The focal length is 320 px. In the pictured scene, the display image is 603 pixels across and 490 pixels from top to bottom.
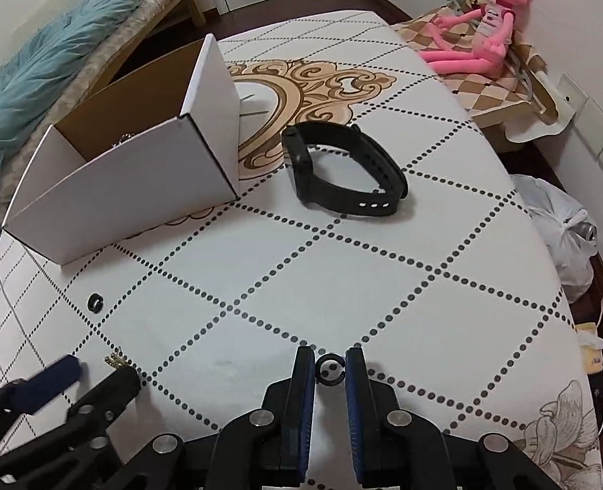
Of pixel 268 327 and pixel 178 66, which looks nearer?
pixel 268 327

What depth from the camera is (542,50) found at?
43.9 cm

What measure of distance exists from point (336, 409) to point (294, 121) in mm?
193

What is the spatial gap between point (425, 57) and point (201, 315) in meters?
0.719

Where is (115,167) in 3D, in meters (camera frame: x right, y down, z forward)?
(-0.105, -0.045, 0.152)

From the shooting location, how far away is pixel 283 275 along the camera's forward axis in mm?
163

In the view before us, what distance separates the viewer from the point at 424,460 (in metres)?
0.052

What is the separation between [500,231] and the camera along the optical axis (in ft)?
0.481

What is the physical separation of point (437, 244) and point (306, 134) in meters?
0.101

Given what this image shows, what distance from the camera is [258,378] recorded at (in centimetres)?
13.9

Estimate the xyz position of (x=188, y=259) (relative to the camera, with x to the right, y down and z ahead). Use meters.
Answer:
(-0.069, 0.008, 0.183)

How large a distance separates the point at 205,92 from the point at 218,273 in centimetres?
10.5

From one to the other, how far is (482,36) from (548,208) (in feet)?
1.375

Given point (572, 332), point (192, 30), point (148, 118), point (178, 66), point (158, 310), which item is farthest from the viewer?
point (192, 30)

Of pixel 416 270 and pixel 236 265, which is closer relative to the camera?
pixel 416 270

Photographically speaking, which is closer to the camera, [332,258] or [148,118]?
[332,258]

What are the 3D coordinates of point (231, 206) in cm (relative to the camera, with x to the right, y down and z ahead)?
(-4.5, -2.5, 19.6)

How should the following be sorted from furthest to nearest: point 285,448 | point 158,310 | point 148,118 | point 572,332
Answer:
point 148,118 > point 158,310 > point 572,332 > point 285,448

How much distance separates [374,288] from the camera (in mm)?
148

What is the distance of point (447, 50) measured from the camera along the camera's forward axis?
61.3 centimetres

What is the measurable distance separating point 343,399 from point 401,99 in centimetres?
20.9

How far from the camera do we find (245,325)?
0.154 metres

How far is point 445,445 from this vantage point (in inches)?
2.17
